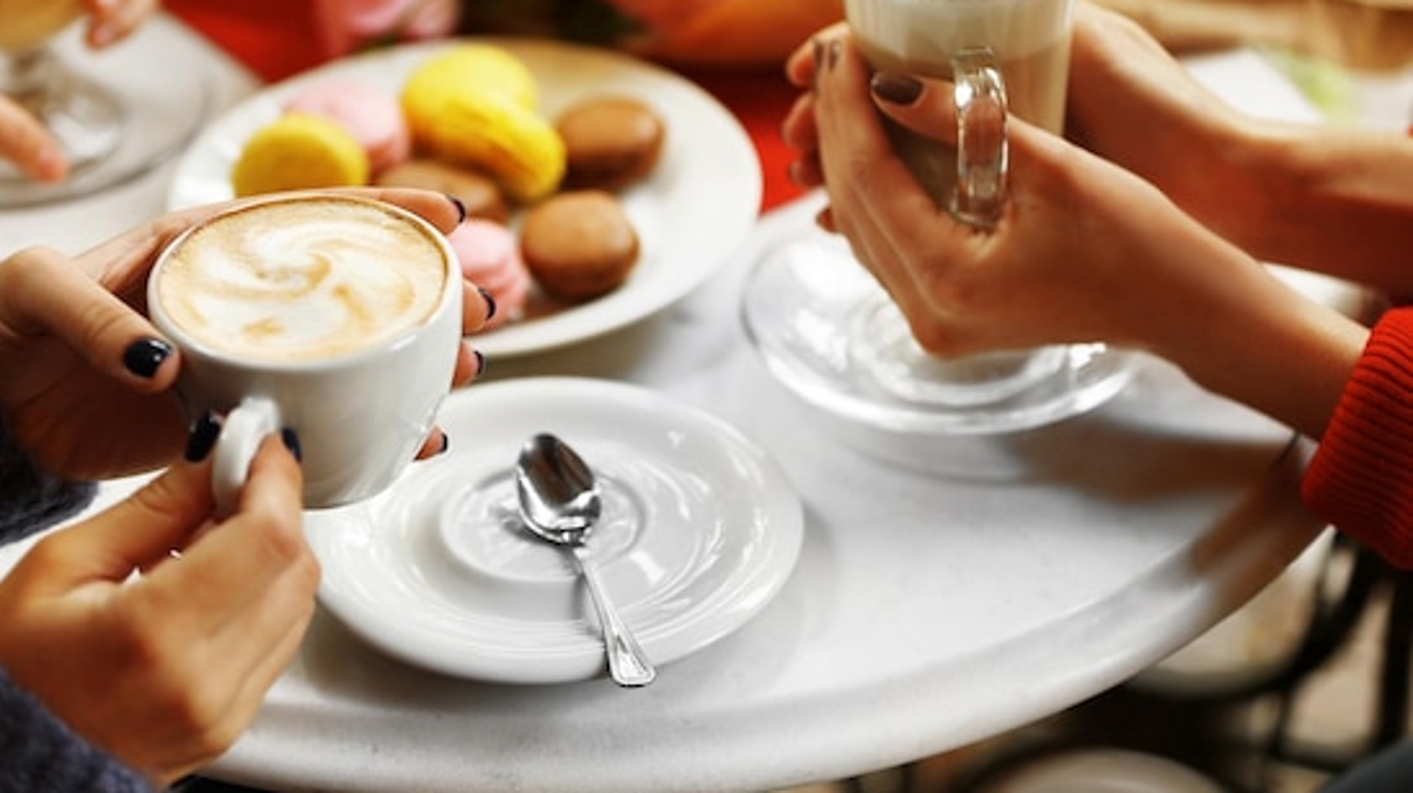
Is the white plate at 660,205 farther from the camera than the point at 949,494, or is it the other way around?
the white plate at 660,205
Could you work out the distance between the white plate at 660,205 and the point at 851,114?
14.8cm
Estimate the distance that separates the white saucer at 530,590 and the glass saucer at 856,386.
16.4cm
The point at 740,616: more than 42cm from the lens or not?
yes
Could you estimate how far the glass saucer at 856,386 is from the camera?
95.3cm
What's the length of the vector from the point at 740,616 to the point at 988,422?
14.4cm
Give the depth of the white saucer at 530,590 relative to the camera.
84.2cm
